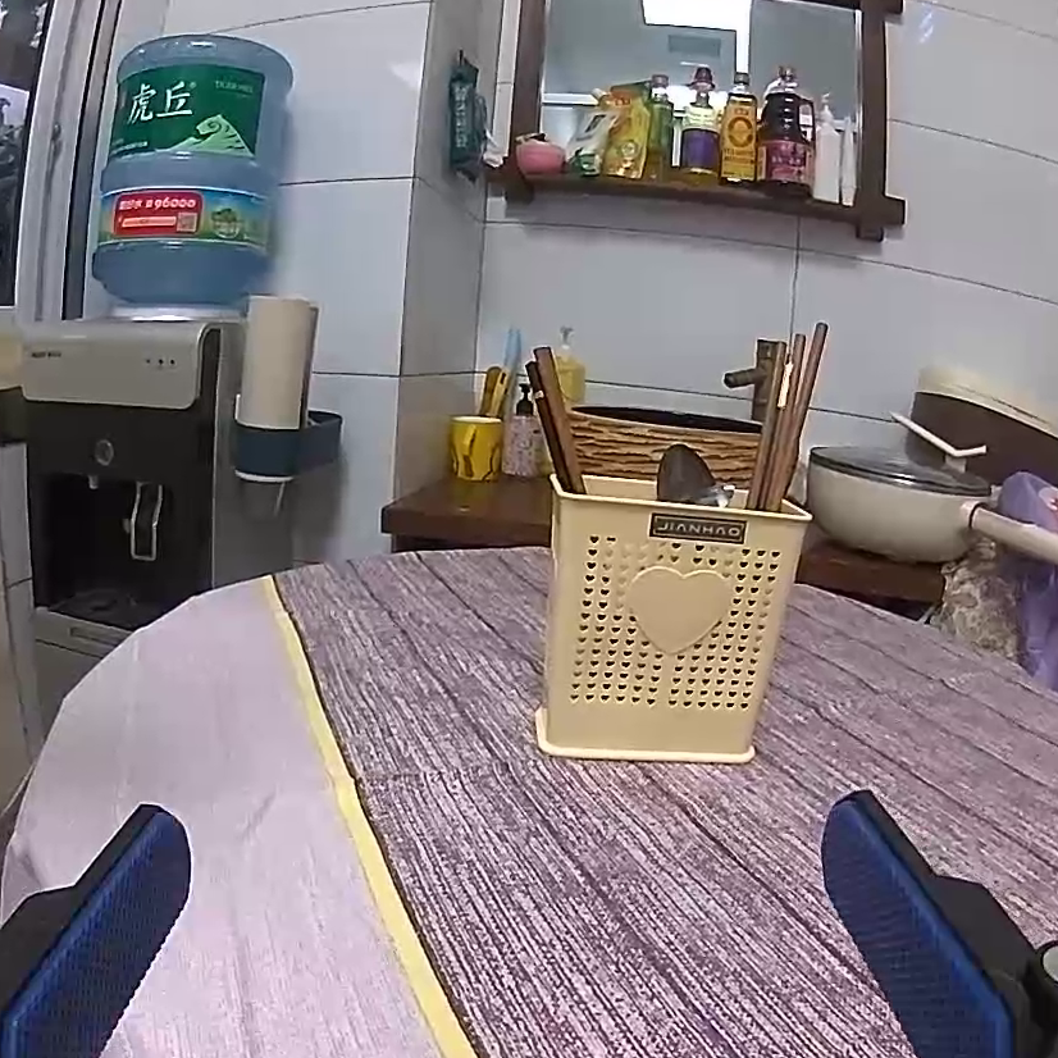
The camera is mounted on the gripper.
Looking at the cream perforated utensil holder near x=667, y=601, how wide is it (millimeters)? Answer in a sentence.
For the cream perforated utensil holder near x=667, y=601, the width is 133 mm.
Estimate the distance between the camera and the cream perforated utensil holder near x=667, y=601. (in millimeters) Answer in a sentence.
In this image, the depth of the cream perforated utensil holder near x=667, y=601 is roughly 419 mm.
